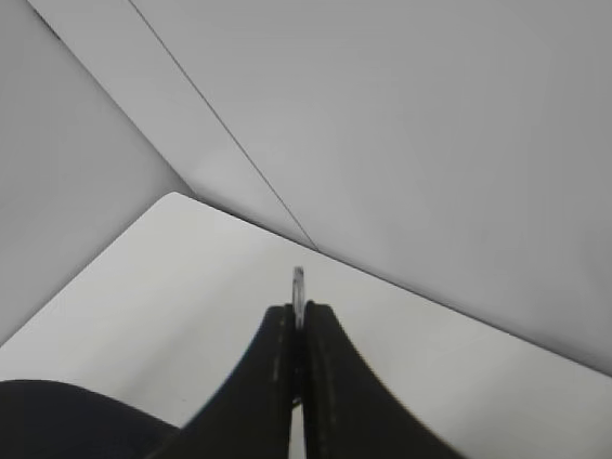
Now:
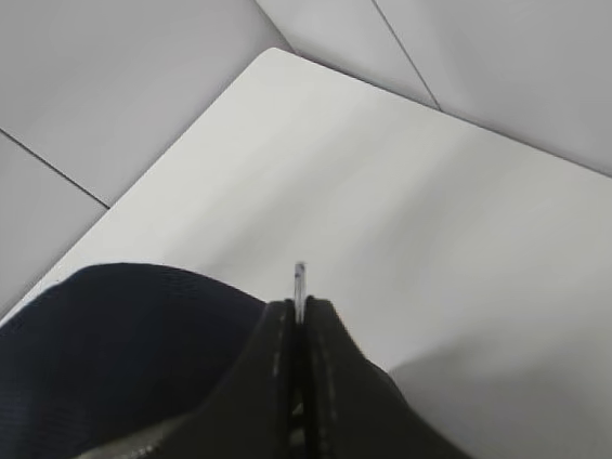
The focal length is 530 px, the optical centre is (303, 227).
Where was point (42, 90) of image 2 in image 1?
out of view
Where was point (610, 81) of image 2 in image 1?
[436, 229]
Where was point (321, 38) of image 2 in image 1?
[215, 185]
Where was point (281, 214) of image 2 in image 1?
[168, 358]
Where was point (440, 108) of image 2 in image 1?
[318, 249]
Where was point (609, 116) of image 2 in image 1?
[444, 258]
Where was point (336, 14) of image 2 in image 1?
[223, 165]
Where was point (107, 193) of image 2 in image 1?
out of view
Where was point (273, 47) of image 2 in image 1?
[174, 191]
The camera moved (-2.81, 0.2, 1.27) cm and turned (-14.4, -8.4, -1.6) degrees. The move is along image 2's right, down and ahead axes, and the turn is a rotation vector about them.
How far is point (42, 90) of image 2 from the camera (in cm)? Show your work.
In image 1: out of view, so can't triangulate
Depth ≈ 68.5 cm
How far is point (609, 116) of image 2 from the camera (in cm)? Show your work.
In image 1: (444, 258)
Lens distortion: small
With the camera's turn undone = (444, 258) rotated by (14.4, 8.4, 1.6) degrees = (536, 127)
Parallax in x = 536 − 609 = -73 px
Pixels from centre = 536 − 303 = 233 px
Depth = (focal length × move right − pixels from centre × move ahead) ÷ parallax = (530 × (-2.81) − 233 × 1.27) ÷ (-73) = (-1489.3 − 295.91) ÷ (-73) = -1785.21 ÷ (-73) = 24.5 cm
